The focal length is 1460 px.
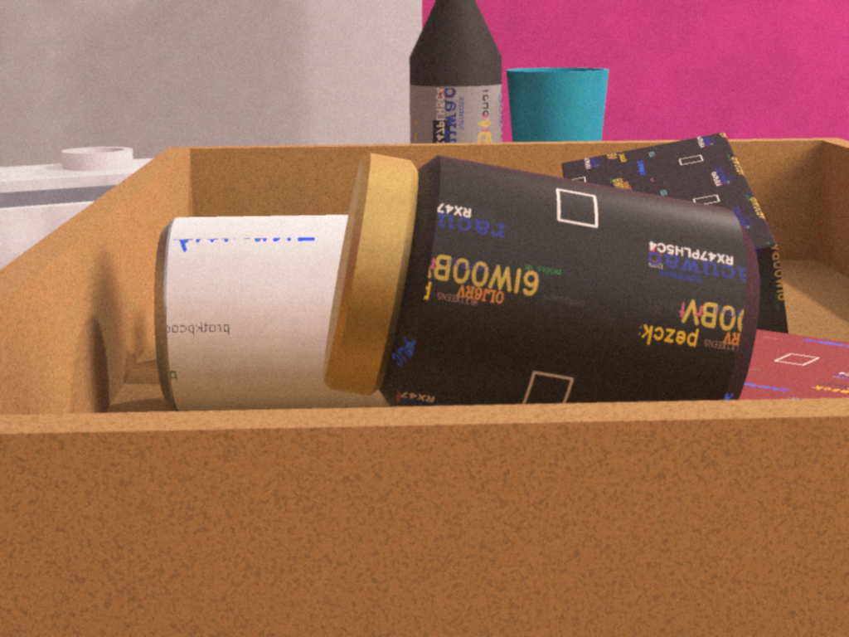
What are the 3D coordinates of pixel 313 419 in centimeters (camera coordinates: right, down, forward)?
(-2.2, 2.0, 28.8)

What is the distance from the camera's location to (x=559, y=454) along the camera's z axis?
28.6 cm

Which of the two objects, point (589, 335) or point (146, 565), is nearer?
point (146, 565)

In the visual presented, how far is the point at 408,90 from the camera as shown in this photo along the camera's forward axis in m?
3.906

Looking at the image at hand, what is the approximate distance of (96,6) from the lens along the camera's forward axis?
409.9 centimetres

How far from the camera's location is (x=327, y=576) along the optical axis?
0.289m

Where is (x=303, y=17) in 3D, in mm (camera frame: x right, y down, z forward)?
(-328, -813, 3943)

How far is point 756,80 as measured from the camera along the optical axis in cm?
121.9

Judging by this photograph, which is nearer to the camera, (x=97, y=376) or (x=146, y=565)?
(x=146, y=565)

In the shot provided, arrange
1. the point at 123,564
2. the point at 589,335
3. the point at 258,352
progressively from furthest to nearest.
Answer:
the point at 258,352 → the point at 589,335 → the point at 123,564

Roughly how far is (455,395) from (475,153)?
0.498 meters

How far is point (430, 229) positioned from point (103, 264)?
0.770 ft

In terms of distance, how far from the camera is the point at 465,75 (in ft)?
3.015

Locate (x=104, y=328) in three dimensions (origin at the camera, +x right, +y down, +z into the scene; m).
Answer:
(-0.123, 0.004, 0.565)

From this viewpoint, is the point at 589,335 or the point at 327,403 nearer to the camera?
the point at 589,335

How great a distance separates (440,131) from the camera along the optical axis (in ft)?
3.043

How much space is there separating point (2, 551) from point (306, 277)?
252mm

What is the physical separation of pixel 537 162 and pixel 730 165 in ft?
0.671

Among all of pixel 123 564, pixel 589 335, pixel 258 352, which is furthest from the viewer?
pixel 258 352

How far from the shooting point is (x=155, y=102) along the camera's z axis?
4110 mm

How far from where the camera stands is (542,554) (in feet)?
0.952

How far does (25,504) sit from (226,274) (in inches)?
9.76

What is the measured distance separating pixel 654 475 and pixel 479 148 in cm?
58.7
